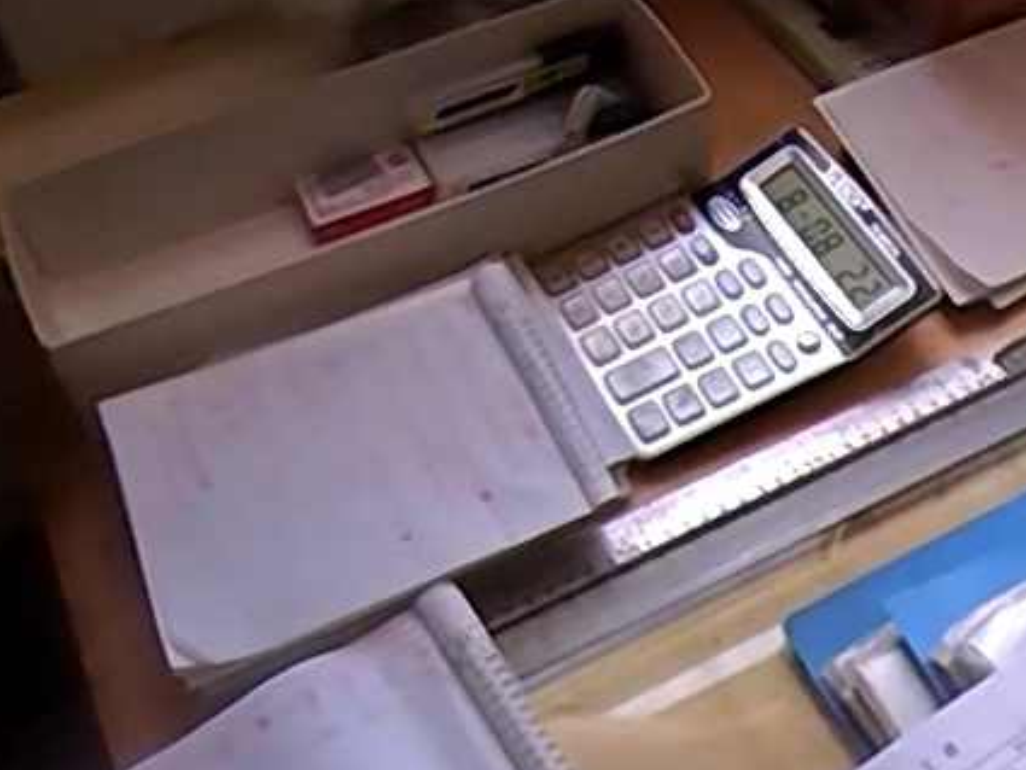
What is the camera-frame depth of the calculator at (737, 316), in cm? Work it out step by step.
Edge pixels: (586, 412), (906, 245)
Actual span across the line of sight ≈ 17.8 cm
Apparent span = √((906 - 586)² + (412 - 245)²) = 361 px
Focal length ≈ 1340 px
Depth = focal length × actual span / apparent span = 1340 × 17.8 / 361 = 66.1 cm
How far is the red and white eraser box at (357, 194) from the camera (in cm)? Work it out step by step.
Edge pixels: (302, 215), (427, 170)
Actual span across the line of sight ≈ 7.2 cm
Apparent span = √((427 - 302)² + (215 - 170)²) = 133 px
Depth = focal length × actual span / apparent span = 1340 × 7.2 / 133 = 72.5 cm
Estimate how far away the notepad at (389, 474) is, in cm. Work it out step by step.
Edge pixels: (135, 553), (580, 391)
Actual span across the line of sight ≈ 20.9 cm
Apparent span = √((580 - 135)² + (553 - 391)²) = 474 px
Depth = focal length × actual span / apparent span = 1340 × 20.9 / 474 = 59.1 cm
